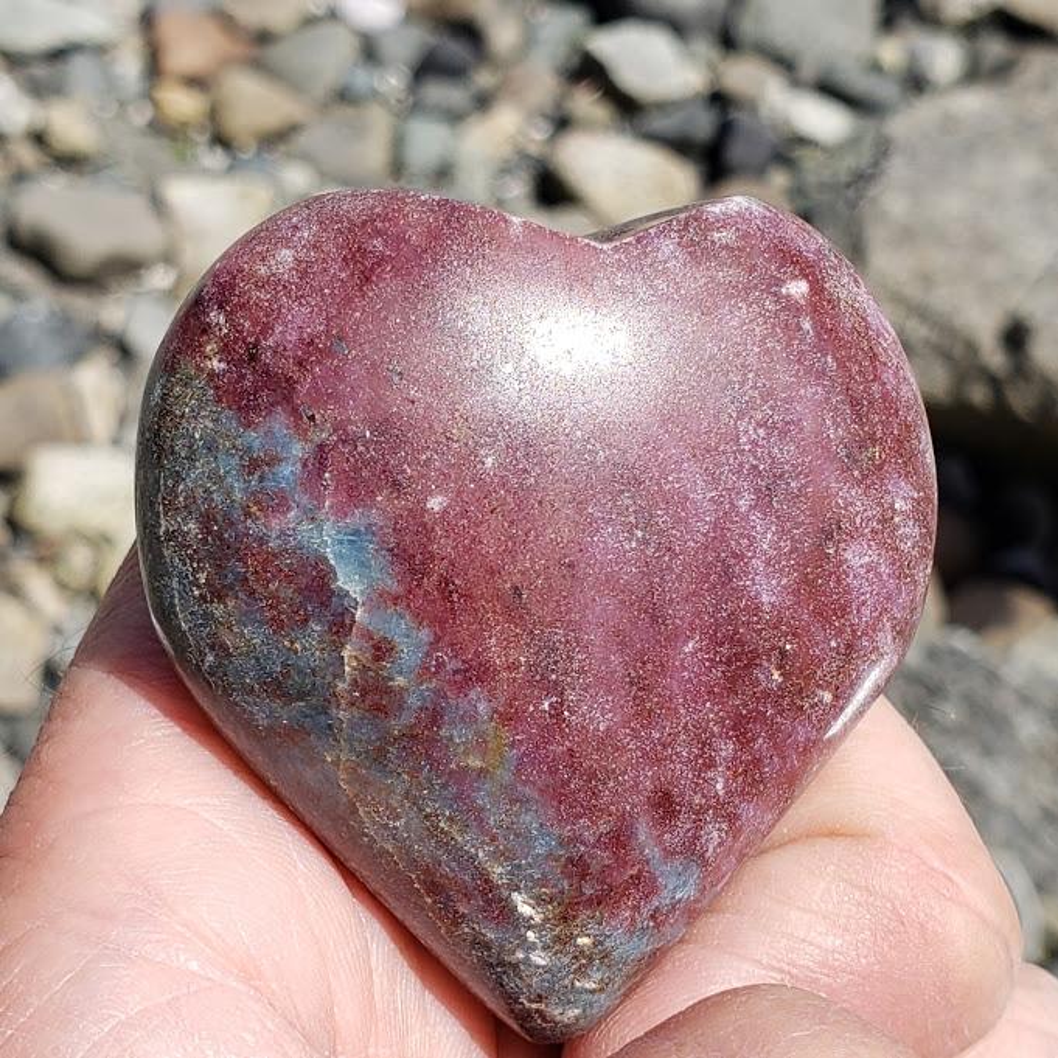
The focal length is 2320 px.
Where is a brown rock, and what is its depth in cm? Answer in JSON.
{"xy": [196, 44], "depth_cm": 96.3}
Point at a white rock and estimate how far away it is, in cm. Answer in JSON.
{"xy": [647, 61], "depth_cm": 99.3}
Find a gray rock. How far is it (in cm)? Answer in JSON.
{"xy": [87, 229], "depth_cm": 85.8}
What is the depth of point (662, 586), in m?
0.523
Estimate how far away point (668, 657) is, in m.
0.525
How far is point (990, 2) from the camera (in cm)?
103.4
